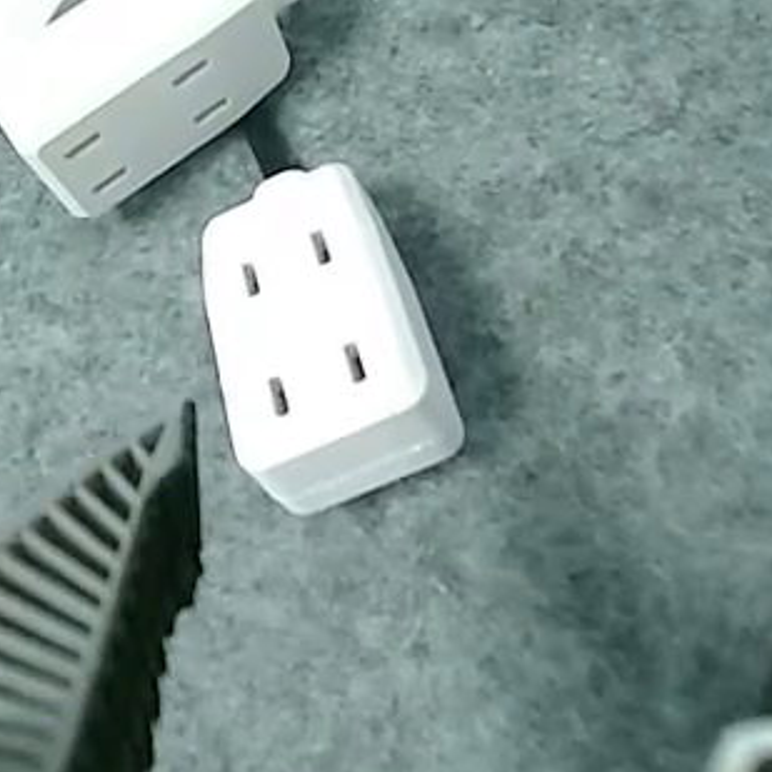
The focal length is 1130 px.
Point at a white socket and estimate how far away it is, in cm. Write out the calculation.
Pixel: (328, 336)
Edges: (259, 185), (368, 491)
Apparent size = sqrt((368 - 259)**2 + (491 - 185)**2) = 325 px
Real size ~ 4.8 cm
Distance from the camera = focal length * real size / apparent size = 1130 * 4.8 / 325 = 16.7 cm
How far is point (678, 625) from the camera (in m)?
0.146
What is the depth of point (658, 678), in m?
0.145
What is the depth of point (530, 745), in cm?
14.6
